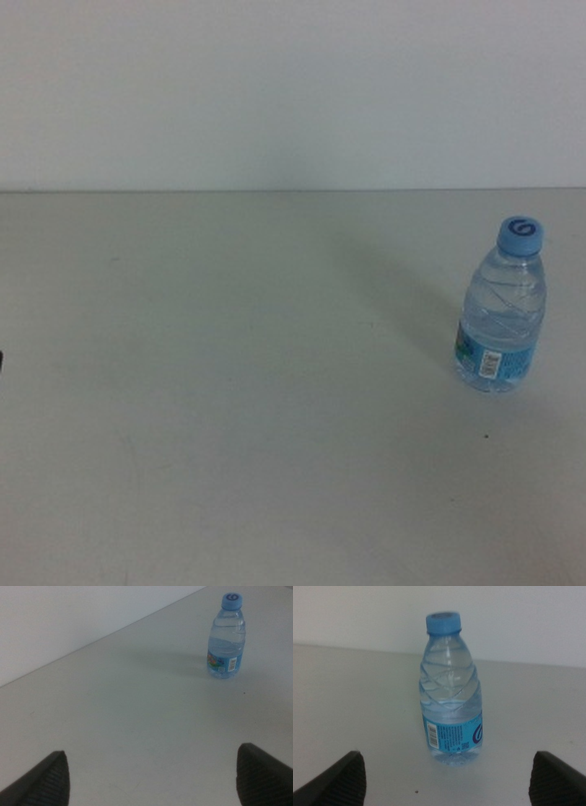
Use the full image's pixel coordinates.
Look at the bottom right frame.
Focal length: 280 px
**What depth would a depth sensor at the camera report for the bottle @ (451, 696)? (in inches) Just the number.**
10.4

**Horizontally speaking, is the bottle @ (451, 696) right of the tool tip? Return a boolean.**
True

